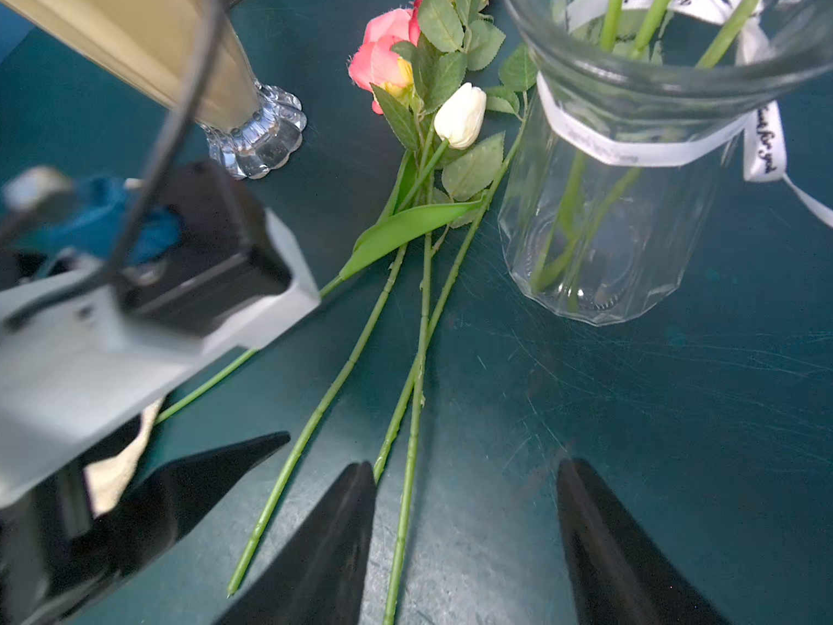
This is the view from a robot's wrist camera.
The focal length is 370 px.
Wider than 0.7 inches? I mean the white tulip.
yes
Tell me the distance between the green stem near (474, 226) and the white tulip near (459, 116). Give it in inches. Round it.
Somewhere around 3 inches.
